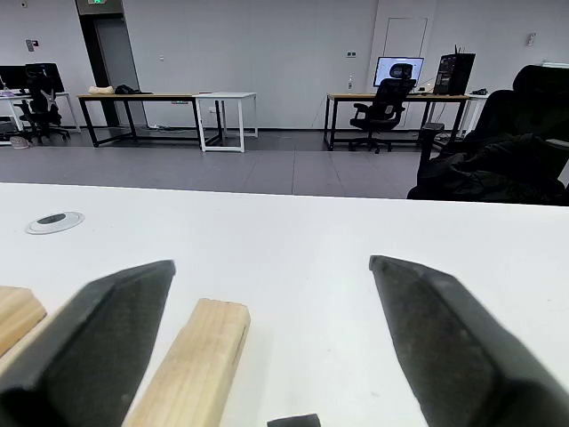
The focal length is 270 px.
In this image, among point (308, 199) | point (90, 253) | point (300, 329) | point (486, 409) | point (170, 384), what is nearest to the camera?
point (486, 409)

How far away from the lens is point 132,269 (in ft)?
0.261

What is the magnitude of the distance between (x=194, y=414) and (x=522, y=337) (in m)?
0.210

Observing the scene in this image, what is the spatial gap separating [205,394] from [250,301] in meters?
0.088

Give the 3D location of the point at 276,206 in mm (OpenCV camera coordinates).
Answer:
(-7, -35, 349)

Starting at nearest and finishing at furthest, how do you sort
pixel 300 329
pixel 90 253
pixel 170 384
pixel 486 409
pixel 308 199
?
pixel 486 409, pixel 170 384, pixel 300 329, pixel 90 253, pixel 308 199

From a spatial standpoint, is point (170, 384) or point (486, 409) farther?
point (170, 384)

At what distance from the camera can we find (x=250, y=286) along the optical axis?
0.222 m

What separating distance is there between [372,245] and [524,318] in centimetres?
12.7

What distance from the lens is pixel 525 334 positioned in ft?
0.601

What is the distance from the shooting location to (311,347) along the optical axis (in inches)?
6.75

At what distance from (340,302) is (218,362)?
0.105 m

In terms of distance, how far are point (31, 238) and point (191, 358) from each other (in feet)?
0.908

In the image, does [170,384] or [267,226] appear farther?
[267,226]

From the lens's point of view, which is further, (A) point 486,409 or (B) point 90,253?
(B) point 90,253

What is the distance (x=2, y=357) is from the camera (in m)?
0.156

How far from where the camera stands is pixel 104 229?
304mm

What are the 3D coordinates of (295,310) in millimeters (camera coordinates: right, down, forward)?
(10, 56, 199)

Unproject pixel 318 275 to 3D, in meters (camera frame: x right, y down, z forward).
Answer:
(0.032, 0.036, 0.234)

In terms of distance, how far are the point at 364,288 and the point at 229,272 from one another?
0.115 metres

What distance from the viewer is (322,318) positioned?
0.628ft

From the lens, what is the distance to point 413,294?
7.2 cm

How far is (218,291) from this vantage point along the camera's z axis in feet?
0.712
